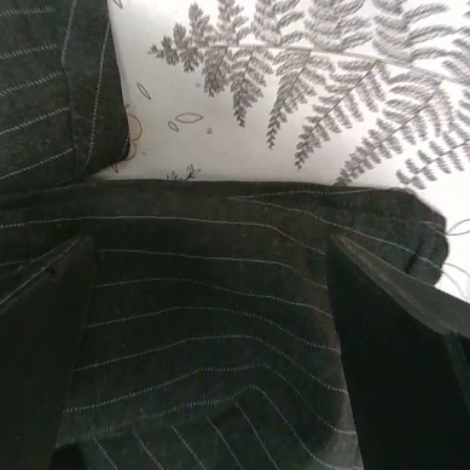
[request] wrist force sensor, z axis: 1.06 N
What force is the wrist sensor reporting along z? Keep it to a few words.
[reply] 1.06 N
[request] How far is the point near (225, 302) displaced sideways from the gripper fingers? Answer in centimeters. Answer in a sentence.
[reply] To line the gripper up with the point near (225, 302), it needs to move 0.6 cm right.
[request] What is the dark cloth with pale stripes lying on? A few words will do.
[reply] A pale, leaf-patterned surface
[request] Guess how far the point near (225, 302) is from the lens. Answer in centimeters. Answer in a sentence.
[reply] Looking through the camera, the point near (225, 302) is about 15.9 cm away.
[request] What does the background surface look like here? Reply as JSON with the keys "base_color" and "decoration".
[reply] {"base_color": "white", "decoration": "gray leaf print"}
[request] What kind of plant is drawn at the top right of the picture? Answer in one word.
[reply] Fern
